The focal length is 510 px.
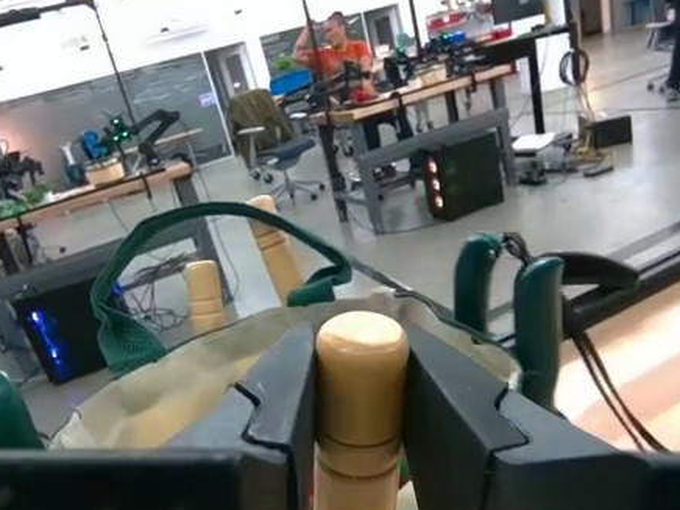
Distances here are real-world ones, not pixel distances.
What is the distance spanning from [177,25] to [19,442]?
4.767m

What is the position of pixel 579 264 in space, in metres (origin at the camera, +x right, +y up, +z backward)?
(0.206, -0.008, -0.446)

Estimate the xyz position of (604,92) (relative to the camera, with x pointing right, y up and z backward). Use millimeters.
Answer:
(2588, 1590, -5120)

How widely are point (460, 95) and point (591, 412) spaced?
12.479 feet

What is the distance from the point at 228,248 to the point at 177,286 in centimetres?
85.0

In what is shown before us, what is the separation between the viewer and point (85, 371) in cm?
251.2

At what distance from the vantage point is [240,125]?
4655 millimetres

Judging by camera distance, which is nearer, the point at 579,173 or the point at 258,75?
the point at 579,173

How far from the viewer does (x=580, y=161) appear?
3725 mm

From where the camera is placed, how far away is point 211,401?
23.4 cm

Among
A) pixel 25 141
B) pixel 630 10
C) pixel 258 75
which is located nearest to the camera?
pixel 25 141

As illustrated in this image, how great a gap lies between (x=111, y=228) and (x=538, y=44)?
10.996ft

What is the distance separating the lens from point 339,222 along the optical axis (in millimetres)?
3933

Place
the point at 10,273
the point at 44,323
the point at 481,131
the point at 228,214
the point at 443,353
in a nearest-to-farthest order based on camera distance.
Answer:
the point at 443,353
the point at 228,214
the point at 44,323
the point at 10,273
the point at 481,131

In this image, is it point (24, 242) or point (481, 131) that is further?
point (481, 131)

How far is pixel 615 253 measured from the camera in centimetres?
239.1

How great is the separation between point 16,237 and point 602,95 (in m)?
5.161

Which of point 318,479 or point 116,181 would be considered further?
point 116,181

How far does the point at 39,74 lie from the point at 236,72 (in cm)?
160.6

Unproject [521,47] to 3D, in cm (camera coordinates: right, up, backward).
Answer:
(127.6, 146.3, -366.2)

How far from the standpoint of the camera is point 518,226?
9.729 feet

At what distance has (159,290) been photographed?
3.096 meters

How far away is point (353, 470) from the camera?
91 millimetres
